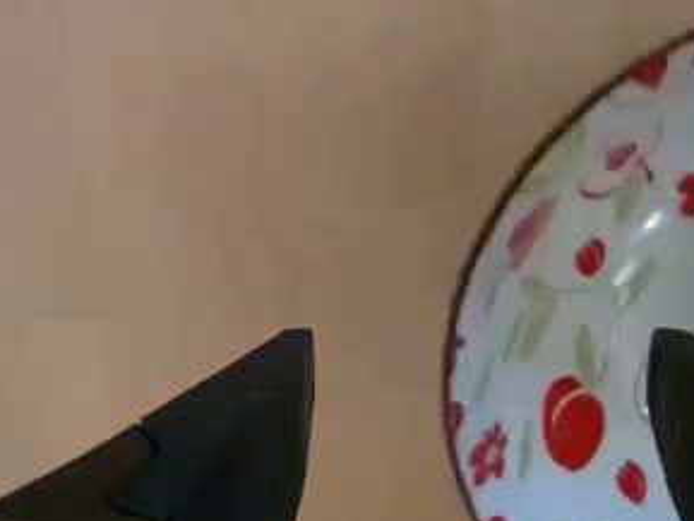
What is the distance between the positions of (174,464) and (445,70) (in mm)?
105

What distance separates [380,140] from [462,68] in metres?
0.022

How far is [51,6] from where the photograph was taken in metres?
0.163

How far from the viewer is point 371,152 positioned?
0.522ft

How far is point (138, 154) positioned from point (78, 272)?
3.3 centimetres

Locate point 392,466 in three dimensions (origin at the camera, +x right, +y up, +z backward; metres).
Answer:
(0.011, -0.048, -0.183)

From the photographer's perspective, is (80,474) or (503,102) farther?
(503,102)

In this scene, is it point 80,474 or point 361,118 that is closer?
point 80,474

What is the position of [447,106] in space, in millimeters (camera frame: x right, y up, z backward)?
(20, 31, -153)

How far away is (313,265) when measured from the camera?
0.171 metres

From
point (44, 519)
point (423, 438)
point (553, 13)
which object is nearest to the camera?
point (44, 519)

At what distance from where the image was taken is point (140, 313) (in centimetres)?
18.3

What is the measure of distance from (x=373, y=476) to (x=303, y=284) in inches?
1.95

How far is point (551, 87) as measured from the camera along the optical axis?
0.148 meters

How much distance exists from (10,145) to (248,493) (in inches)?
4.77

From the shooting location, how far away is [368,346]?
17.4cm

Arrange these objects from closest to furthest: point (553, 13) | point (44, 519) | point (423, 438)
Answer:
point (44, 519) → point (553, 13) → point (423, 438)

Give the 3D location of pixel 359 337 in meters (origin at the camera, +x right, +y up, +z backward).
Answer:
(0.003, -0.017, -0.174)

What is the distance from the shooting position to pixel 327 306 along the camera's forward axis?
0.569 feet

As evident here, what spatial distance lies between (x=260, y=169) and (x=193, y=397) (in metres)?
0.091

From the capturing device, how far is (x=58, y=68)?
167mm

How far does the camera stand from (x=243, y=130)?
0.163 meters
